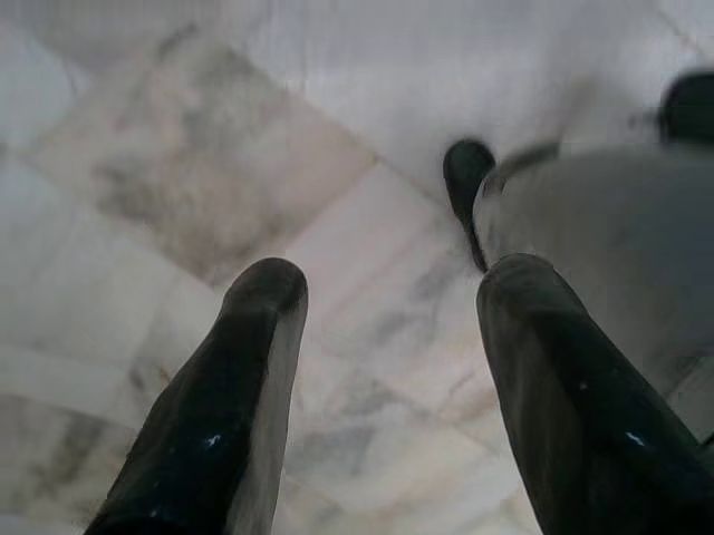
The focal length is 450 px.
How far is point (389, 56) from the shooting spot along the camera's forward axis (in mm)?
531

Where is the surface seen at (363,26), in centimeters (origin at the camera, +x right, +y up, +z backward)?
(0.3, 28.4, -52.1)

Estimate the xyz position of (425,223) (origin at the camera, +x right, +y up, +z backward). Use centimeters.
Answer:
(8.6, 6.0, -59.5)

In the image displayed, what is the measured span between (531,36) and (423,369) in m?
0.455

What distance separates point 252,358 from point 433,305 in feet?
1.900

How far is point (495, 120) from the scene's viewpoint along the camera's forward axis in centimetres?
54.5

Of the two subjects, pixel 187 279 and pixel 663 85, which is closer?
pixel 663 85

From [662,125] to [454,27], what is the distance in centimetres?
27.3

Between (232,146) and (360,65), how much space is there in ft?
0.621

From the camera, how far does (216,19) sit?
52.4 cm

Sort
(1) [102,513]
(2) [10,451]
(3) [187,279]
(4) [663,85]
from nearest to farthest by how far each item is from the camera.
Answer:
(1) [102,513]
(4) [663,85]
(3) [187,279]
(2) [10,451]

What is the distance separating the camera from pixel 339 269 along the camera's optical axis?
616 millimetres

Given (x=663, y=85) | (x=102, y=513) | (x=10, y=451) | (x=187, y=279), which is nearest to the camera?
(x=102, y=513)

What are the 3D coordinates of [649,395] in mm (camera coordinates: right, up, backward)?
(40, -18, -61)

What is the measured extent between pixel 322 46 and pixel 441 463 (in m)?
0.630

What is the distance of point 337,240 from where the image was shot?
60.4cm

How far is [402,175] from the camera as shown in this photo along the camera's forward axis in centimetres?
57.6

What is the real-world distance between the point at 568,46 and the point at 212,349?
583 millimetres

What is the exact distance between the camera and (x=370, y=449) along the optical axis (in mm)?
710

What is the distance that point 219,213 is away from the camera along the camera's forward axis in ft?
1.956

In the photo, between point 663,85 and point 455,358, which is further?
point 455,358

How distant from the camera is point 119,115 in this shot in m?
0.562

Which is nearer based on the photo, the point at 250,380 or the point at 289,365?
the point at 250,380
